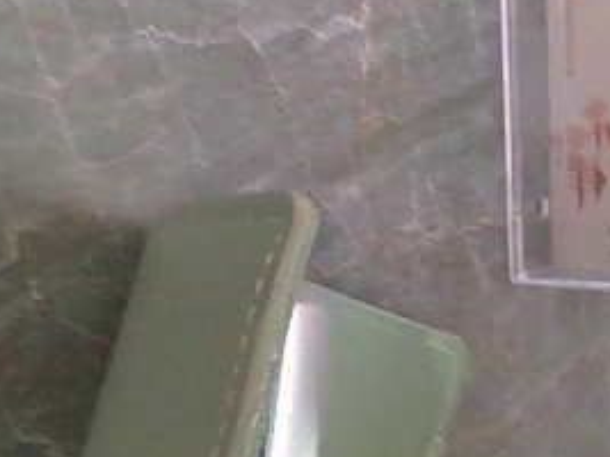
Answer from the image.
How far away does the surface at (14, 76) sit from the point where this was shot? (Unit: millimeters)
142 millimeters

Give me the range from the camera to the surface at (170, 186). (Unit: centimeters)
16 centimeters

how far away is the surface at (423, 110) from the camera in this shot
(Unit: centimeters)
21 centimeters

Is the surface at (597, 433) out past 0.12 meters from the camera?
yes

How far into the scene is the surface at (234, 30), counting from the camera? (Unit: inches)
7 inches

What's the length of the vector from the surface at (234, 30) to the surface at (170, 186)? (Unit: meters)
0.03 meters

